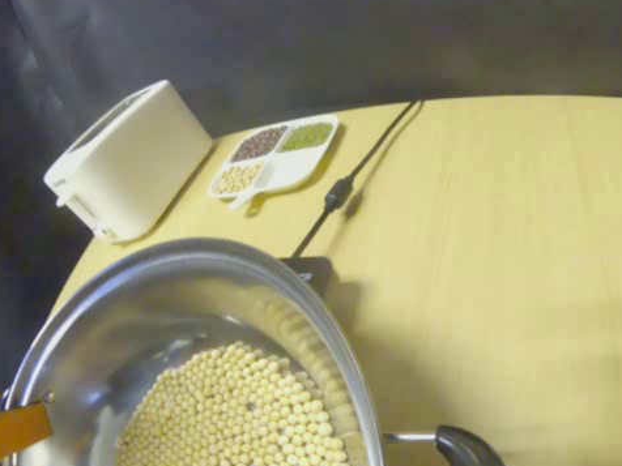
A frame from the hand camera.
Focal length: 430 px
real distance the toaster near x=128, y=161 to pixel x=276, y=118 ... 0.231 meters.
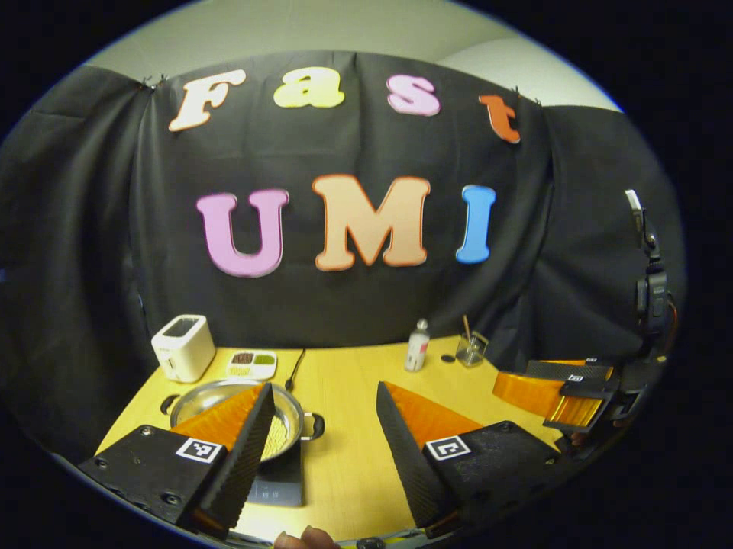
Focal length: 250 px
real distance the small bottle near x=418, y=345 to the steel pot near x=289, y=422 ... 0.408 meters.
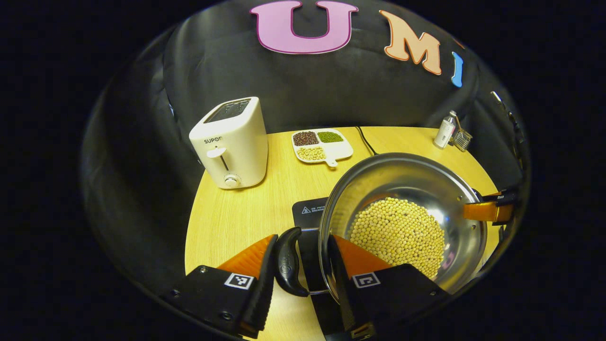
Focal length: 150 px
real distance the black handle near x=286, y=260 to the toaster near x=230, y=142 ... 0.213 meters.
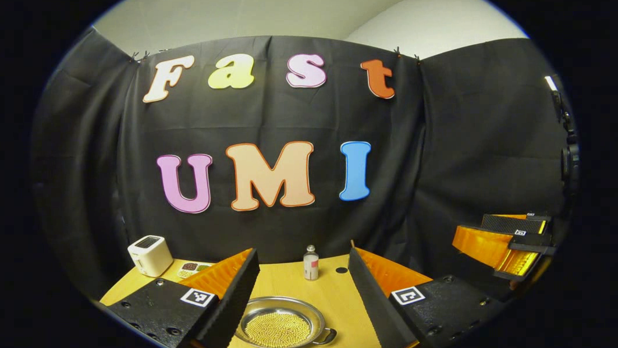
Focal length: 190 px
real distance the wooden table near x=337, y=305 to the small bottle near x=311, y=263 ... 0.208 meters.
